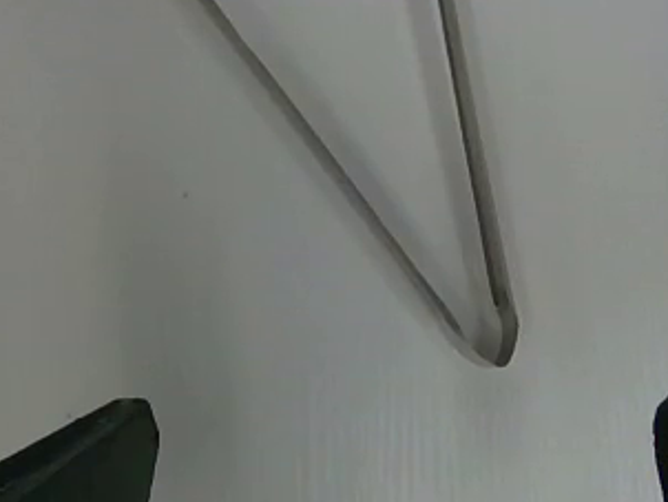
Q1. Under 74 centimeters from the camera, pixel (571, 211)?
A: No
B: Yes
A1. B

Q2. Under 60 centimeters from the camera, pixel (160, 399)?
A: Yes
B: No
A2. A

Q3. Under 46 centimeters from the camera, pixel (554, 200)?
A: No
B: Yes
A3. B

